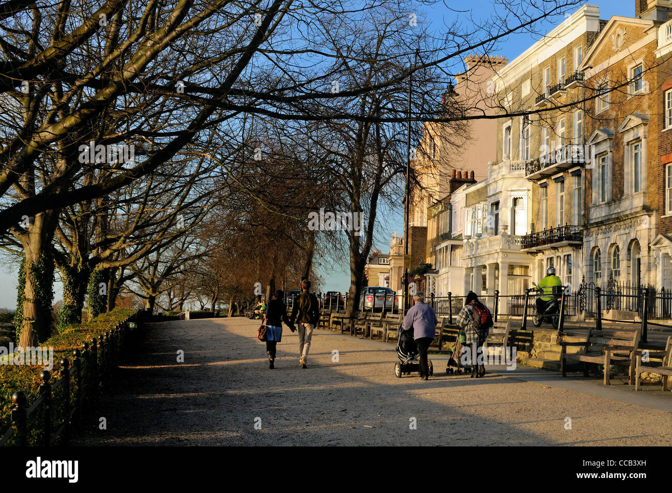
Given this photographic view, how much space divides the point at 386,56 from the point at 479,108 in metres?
1.31

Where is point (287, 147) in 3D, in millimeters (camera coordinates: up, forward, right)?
(1542, 10609, -759)

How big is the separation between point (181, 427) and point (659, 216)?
24137 millimetres

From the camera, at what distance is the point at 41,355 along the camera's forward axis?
11.3 m

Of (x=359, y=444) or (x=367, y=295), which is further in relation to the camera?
(x=367, y=295)

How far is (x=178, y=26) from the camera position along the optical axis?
712cm

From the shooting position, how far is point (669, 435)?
8.49 metres

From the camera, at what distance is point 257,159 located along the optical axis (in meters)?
10.1

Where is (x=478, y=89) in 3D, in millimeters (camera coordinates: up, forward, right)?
(1780, 7762, 1624)

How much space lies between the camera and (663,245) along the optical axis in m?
26.7

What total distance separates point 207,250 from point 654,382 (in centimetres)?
3469

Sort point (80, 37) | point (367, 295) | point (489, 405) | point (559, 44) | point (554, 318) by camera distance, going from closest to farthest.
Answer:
point (80, 37) < point (489, 405) < point (554, 318) < point (559, 44) < point (367, 295)

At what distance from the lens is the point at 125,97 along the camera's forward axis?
9.64 meters

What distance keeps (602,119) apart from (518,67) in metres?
38.2

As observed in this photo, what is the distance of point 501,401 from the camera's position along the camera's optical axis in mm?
11422

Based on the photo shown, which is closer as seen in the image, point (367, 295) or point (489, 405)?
point (489, 405)

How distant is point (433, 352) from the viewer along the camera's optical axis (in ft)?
70.1

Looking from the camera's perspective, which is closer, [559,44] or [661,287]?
[661,287]

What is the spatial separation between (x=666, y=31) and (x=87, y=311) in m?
28.3

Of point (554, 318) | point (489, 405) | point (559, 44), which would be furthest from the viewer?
point (559, 44)

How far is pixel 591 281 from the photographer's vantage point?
34531mm

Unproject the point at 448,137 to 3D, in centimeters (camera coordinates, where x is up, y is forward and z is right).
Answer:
(449, 2825, 467)

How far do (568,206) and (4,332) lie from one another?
2913 centimetres
